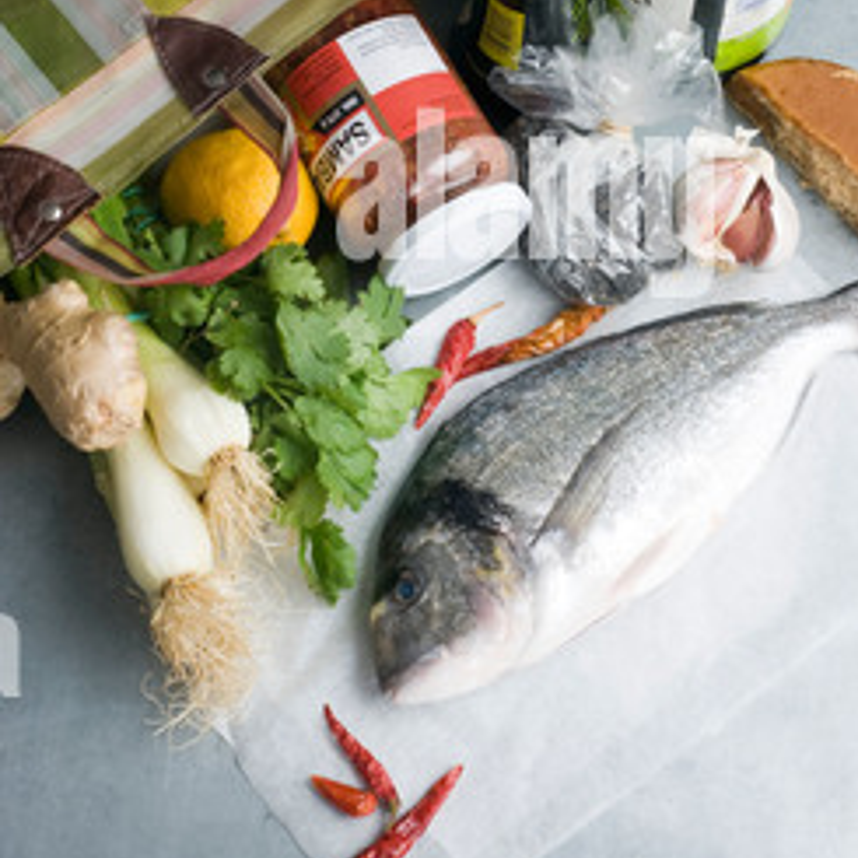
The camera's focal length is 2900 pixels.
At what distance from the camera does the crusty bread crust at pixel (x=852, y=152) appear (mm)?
About 1254 millimeters from the camera.

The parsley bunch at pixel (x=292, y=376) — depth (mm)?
Maybe 1173 millimeters.

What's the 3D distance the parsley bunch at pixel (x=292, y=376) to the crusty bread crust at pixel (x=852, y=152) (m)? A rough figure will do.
The distance is about 0.27 meters.

